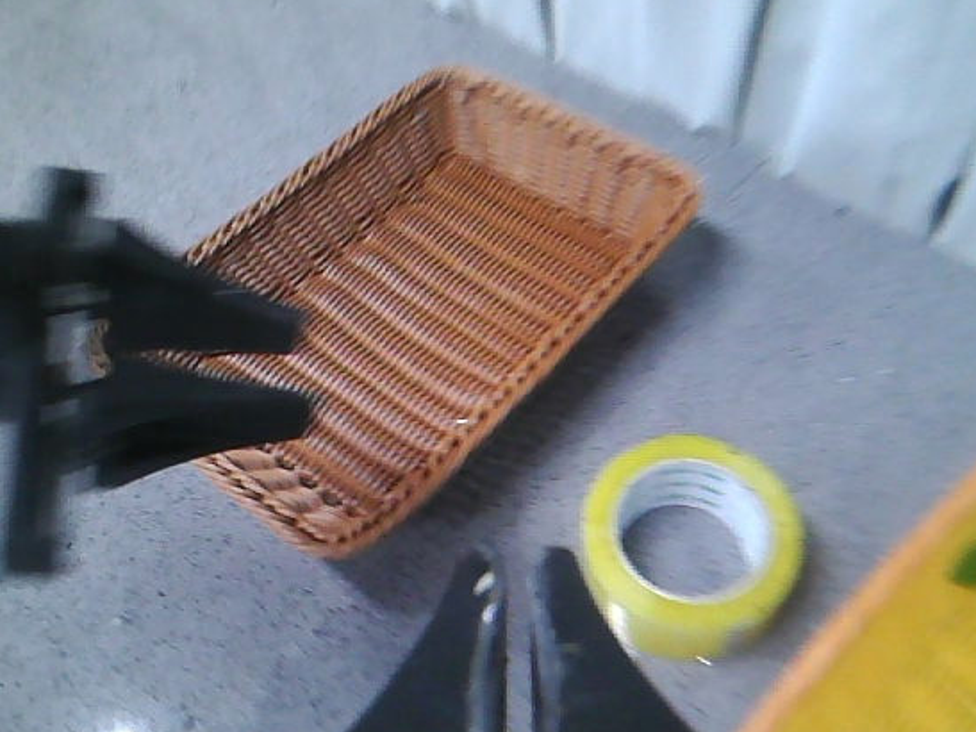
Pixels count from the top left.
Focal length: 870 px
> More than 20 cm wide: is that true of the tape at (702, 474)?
No
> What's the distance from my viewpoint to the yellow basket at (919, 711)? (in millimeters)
424 mm
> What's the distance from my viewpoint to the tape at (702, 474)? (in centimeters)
48.9 cm
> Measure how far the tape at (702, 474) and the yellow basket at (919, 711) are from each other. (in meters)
0.153 m
